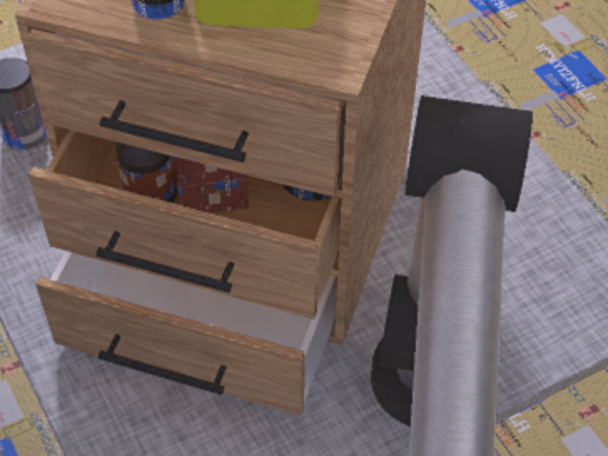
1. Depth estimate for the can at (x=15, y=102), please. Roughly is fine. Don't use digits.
One hundred fifty-five centimetres
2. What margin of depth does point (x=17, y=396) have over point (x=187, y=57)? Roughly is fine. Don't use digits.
One hundred twenty centimetres
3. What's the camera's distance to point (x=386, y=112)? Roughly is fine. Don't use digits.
One hundred twenty-nine centimetres
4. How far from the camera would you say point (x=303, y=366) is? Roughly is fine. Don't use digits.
One hundred twenty-nine centimetres
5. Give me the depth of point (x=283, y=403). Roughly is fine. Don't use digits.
One hundred thirty-six centimetres
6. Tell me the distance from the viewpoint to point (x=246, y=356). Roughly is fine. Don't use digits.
One hundred thirty centimetres
